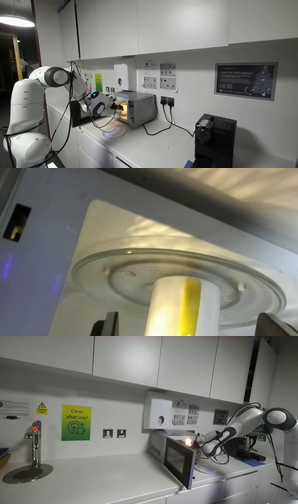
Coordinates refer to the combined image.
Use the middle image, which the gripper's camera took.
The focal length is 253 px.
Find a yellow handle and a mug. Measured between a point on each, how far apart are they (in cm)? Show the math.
Yellow handle: at (190, 315), depth ≈ 26.3 cm
Mug: at (166, 323), depth ≈ 26.6 cm
Offset across the image ≈ 2.6 cm
Depth offset = 26.6 − 26.3 = 0.3 cm
Straight-line distance = √(offset across the image² + depth offset²) = √(2.6² + 0.3²) = 2.6 cm
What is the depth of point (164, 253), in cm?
23.6
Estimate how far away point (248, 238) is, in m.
0.245
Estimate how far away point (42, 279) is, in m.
0.165
